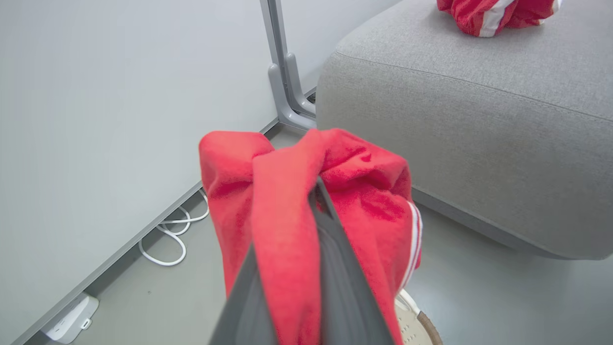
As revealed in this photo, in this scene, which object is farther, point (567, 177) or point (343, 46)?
point (343, 46)

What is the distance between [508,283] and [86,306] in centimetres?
86.1

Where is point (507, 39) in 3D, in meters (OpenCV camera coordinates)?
(0.302, -0.200, 0.343)

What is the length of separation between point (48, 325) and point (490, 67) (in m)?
0.918

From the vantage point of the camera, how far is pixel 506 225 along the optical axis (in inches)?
15.47

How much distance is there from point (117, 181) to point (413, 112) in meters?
0.563

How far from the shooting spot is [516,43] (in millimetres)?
335

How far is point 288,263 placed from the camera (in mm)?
59

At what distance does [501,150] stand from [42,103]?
0.667 metres

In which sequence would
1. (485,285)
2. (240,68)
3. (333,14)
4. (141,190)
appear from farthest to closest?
(333,14)
(240,68)
(141,190)
(485,285)

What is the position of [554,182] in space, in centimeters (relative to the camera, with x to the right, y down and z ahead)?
(32.6, 1.4, 30.5)

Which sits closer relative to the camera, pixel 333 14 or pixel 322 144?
pixel 322 144

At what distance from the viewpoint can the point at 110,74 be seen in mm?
387

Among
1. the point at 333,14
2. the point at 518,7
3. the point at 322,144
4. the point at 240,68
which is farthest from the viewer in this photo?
the point at 333,14

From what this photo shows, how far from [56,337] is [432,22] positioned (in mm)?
949

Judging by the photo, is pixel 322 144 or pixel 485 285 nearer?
pixel 322 144

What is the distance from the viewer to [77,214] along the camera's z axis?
427mm

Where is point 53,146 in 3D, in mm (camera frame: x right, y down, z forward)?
(-402, -40, 361)

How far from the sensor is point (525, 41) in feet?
1.095

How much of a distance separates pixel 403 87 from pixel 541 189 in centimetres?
24.0

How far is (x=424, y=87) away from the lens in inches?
14.37

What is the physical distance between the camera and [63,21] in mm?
314

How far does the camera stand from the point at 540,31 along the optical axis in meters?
0.342
